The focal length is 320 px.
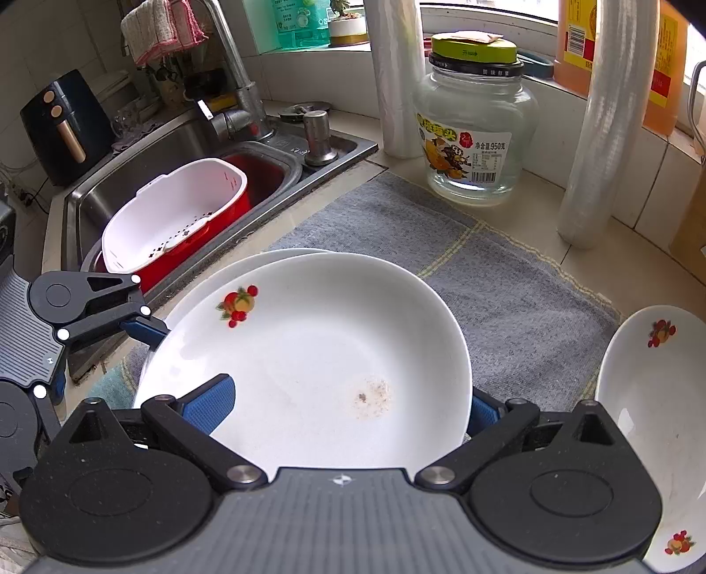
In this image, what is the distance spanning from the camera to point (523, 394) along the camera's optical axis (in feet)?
0.578

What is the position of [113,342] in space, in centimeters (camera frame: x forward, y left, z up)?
(25.9, 22.0, -3.8)

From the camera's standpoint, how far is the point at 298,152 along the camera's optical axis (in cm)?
41.3

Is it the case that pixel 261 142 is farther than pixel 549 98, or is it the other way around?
pixel 261 142

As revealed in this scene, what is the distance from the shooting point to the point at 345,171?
1.148 feet

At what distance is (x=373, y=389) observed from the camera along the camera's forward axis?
0.512ft

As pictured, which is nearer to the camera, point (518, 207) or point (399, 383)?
point (399, 383)

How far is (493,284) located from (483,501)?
8.13 inches

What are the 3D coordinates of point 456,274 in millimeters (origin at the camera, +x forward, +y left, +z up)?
(237, -86, 21)

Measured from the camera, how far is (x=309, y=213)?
0.313m

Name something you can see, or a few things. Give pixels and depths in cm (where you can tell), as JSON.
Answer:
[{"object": "glass jar", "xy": [477, 133]}, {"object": "sink", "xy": [133, 177], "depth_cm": 65.6}, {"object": "grey mat", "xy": [441, 247], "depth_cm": 25.5}]

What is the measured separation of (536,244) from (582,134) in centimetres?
10.6

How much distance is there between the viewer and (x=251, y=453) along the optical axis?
147 mm

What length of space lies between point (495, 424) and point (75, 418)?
0.384 ft

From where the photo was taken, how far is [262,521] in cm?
4.2

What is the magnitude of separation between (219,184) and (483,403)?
1.487 feet

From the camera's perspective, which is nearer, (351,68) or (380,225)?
(380,225)

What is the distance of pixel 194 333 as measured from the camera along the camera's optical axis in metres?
0.184
